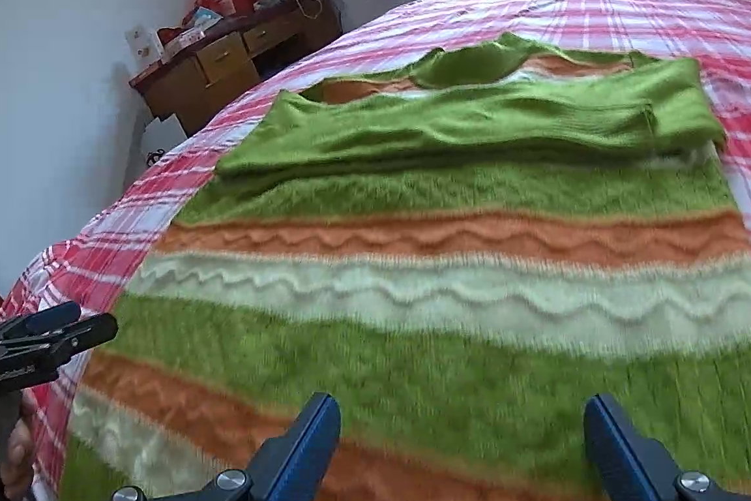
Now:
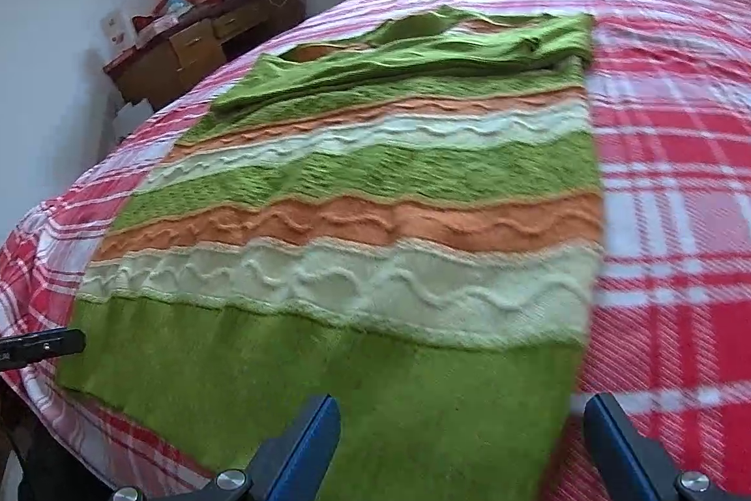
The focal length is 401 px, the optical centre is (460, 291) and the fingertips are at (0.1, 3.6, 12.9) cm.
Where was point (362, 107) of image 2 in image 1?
[415, 219]
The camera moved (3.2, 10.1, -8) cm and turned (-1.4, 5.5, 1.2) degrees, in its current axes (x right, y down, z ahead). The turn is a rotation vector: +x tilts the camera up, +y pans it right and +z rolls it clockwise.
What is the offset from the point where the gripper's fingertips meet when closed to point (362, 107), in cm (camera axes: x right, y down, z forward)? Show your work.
Same point in image 1: (415, 219)
Lens distortion: too large to triangulate
Depth by eye ≈ 28.2 cm
Right of the camera ≈ -7.6 cm
Down from the camera ≈ -14.3 cm
From the fingertips = (right, down, depth) - fingertips = (-7.6, -14.3, 28.2) - (0.1, 3.6, 12.9) = (-7.7, -17.9, 15.3) cm
Between the fingers? no
